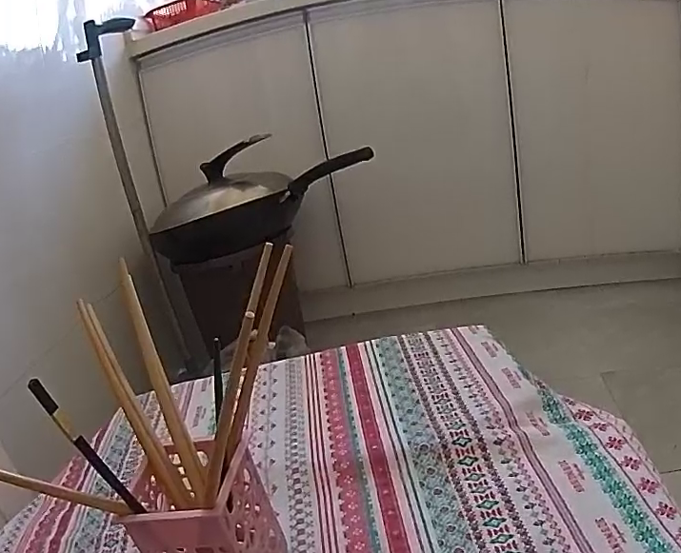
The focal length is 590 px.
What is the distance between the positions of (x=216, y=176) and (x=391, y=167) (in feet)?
1.24

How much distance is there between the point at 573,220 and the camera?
126.1 cm

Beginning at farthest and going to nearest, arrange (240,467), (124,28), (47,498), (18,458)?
(124,28) > (18,458) > (47,498) > (240,467)

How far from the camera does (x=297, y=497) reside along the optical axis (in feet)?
1.44

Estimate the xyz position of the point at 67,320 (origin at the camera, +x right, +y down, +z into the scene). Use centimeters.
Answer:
(-46.9, 4.7, 92.6)

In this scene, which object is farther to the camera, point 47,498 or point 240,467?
point 47,498

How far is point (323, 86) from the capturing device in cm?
123.3

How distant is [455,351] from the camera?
0.60 meters

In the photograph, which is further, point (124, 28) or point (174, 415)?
point (124, 28)

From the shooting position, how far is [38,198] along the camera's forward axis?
0.89 meters

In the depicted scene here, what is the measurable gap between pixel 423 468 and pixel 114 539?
0.893ft

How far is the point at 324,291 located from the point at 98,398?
1.979ft

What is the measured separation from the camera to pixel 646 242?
1.25 meters

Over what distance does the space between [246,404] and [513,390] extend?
261 millimetres

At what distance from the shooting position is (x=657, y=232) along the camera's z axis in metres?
1.24

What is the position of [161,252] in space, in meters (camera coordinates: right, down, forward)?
(-0.343, -0.058, 1.093)

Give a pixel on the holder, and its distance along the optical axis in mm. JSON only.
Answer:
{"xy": [218, 530], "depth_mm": 300}

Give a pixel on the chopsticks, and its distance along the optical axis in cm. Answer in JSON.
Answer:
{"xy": [161, 389], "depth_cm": 35.6}

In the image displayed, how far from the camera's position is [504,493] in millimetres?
387
